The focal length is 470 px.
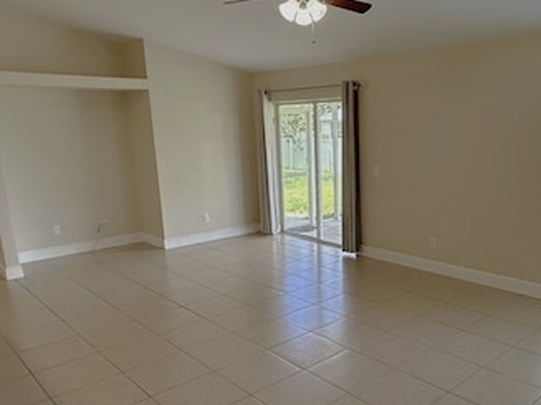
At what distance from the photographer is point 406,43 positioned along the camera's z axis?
4813 millimetres

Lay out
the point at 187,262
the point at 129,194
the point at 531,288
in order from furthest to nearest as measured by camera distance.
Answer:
the point at 129,194
the point at 187,262
the point at 531,288

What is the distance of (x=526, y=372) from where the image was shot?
9.21ft

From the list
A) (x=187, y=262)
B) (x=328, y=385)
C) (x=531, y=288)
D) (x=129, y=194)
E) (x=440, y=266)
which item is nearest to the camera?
(x=328, y=385)

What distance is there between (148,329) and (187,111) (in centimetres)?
354

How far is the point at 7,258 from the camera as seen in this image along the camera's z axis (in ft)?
18.8

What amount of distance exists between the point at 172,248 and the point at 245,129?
2119 mm

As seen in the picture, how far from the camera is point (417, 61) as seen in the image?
498 centimetres

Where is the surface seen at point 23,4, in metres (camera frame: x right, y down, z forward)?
(-2.54, -2.07, 5.74)

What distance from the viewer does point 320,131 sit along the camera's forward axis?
6.66 m

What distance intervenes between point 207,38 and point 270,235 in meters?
2.97

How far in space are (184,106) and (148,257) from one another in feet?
6.78

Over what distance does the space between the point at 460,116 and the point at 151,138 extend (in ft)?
12.8

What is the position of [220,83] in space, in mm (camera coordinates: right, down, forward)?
(-639, -1660, 7069)

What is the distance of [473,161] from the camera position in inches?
179

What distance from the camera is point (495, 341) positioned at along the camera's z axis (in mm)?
3293

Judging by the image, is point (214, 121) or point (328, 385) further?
point (214, 121)

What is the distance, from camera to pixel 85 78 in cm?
596

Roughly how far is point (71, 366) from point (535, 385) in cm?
317

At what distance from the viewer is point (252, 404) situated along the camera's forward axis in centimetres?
278

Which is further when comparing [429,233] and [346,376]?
[429,233]

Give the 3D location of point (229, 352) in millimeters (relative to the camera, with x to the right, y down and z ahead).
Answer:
(-289, 1130, 3490)

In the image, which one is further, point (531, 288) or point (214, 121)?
point (214, 121)
